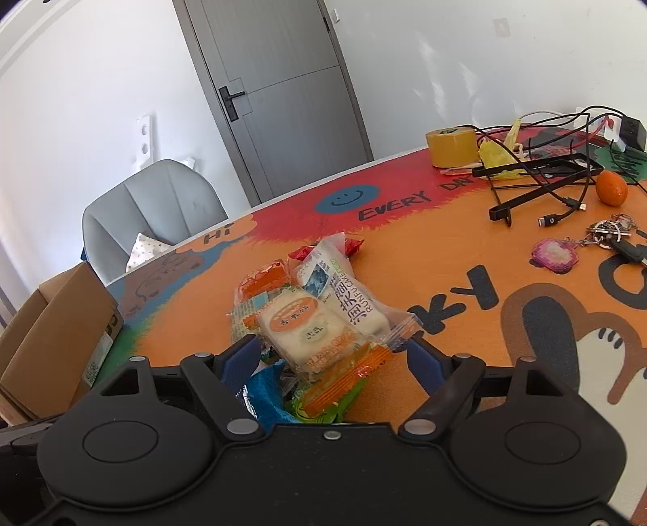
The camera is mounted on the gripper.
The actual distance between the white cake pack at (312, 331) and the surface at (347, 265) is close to 88 mm.
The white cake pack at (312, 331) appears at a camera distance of 141 mm.
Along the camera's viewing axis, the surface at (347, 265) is 220 mm out.
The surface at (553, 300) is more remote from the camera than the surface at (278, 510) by 136 mm.
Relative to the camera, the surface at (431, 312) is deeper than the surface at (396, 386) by 38 mm.
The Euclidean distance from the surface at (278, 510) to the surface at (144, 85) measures 2067 mm.
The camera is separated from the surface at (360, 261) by 284 mm.
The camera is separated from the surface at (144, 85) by 1329 mm.
